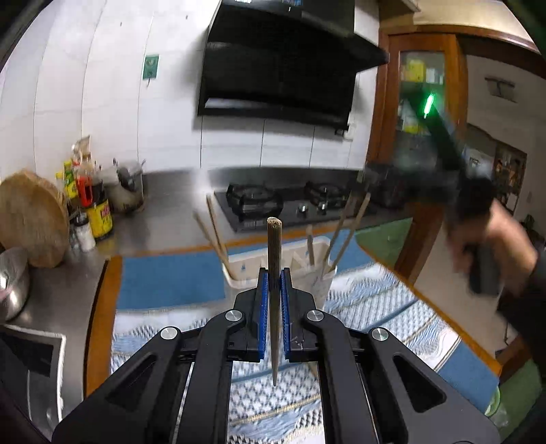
Can you tell if the spot at (290, 178) is closer to the camera than the white utensil holder @ (246, 272)? (Y/N)

N

What is the distance between the camera and the wooden chopstick @ (274, 260) in mm? Number only.

110

distance from camera to the spot at (271, 125) in mm? Number only.

1065

How far from the wooden chopstick @ (274, 260) is the white utensil holder @ (246, 272) in mm? Number only.

229

Please report the distance between the lens and the spot at (397, 71). I need it in mm. Number only.

1024

From the camera, how far is the spot at (302, 319) in mm? Number only.

80

